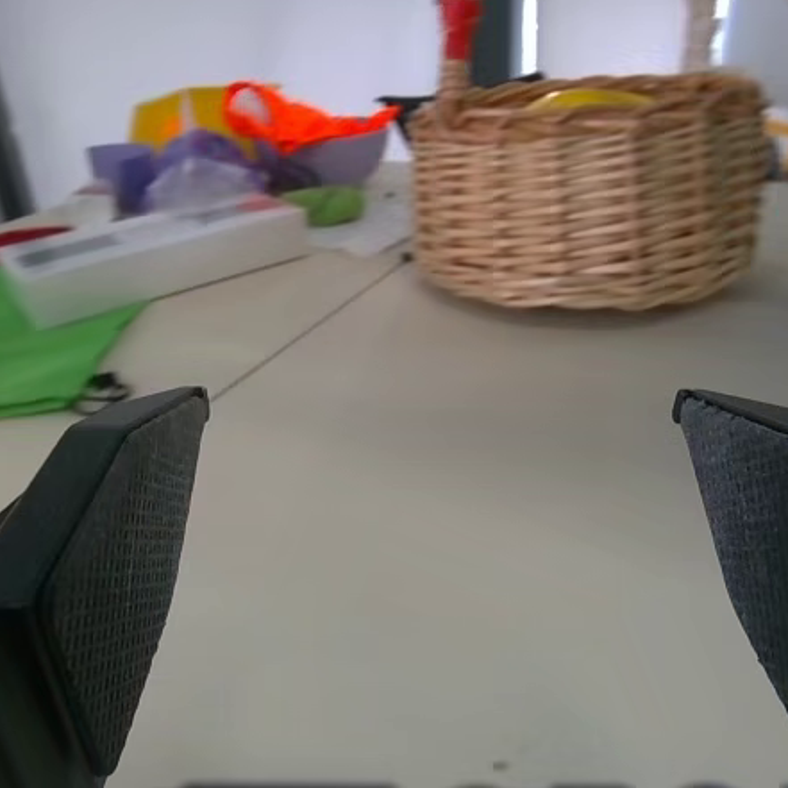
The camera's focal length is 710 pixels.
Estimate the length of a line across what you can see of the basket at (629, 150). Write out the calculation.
Real size ≈ 18.3 cm
Edges: (425, 105), (765, 180)
Size in pixels = sqrt((765 - 425)^2 + (180 - 105)^2) = 348 px
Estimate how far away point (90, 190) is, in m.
0.537
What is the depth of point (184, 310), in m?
0.432
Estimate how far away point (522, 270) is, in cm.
35.9
